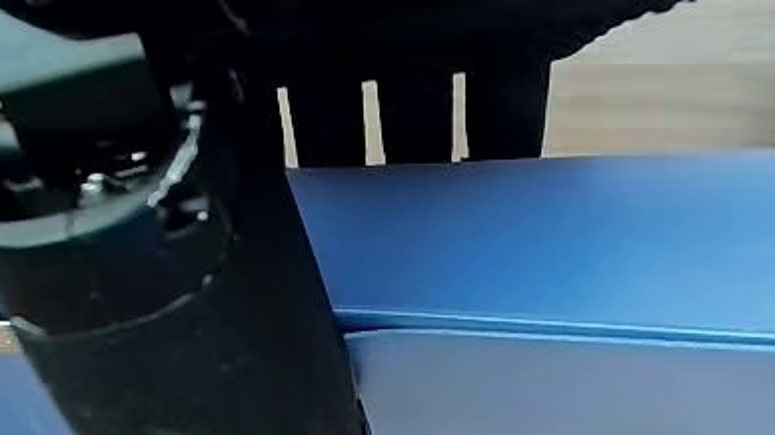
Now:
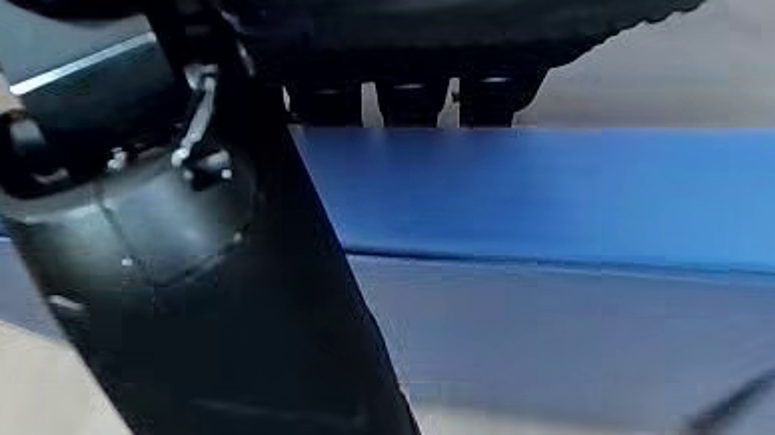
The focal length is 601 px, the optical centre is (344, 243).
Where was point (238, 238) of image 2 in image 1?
on the gripper
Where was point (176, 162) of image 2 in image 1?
moved
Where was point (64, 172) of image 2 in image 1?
on the gripper
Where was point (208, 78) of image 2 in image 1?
on the gripper
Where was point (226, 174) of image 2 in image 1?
on the gripper
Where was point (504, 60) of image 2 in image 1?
on the gripper
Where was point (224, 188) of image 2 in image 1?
on the gripper
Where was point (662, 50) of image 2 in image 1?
out of view
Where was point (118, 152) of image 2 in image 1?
on the gripper
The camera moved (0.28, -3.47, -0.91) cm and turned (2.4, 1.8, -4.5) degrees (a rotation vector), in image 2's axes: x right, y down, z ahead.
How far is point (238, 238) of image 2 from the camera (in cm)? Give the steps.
In image 1: it moves with the camera, so can't triangulate
Depth by eye ≈ 6.1 cm
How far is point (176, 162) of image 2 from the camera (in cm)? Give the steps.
In image 1: it moved, so can't triangulate
Depth by eye ≈ 5.7 cm
